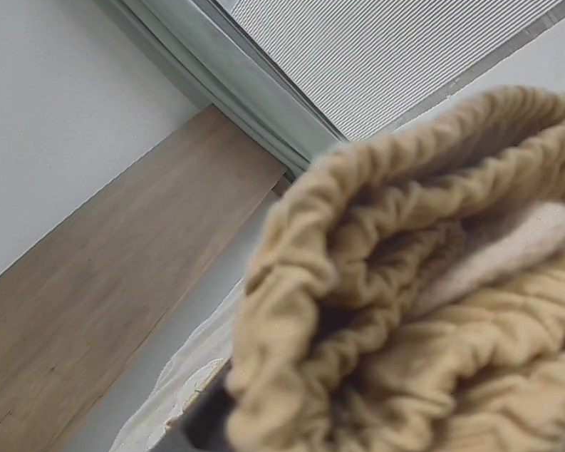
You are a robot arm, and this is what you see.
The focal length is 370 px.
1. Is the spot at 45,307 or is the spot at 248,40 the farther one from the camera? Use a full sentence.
Comparing the spot at 45,307 with the spot at 248,40, the object at greater depth is the spot at 248,40.
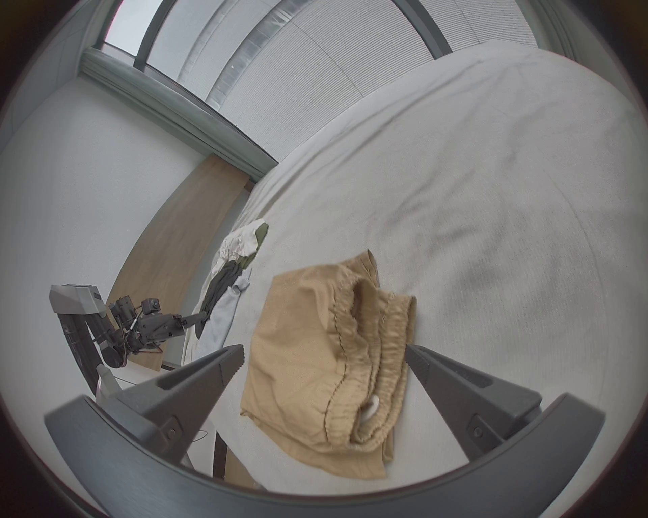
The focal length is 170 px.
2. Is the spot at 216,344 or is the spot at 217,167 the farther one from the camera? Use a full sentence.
Comparing the spot at 216,344 with the spot at 217,167, the object at greater depth is the spot at 217,167.
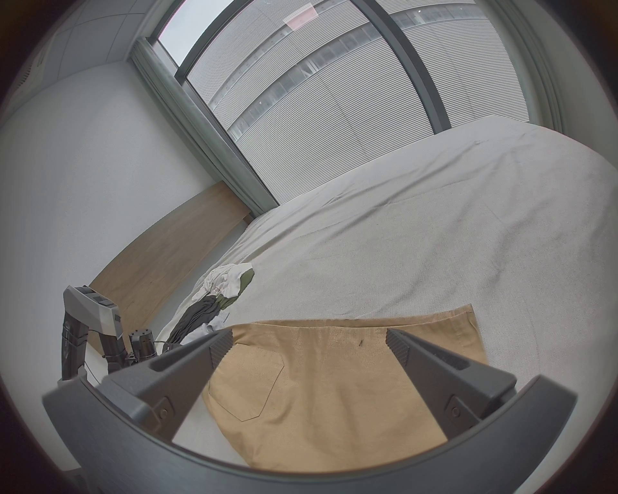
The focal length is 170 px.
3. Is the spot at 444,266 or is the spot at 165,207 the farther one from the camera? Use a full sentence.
Comparing the spot at 444,266 with the spot at 165,207, the object at greater depth is the spot at 165,207.
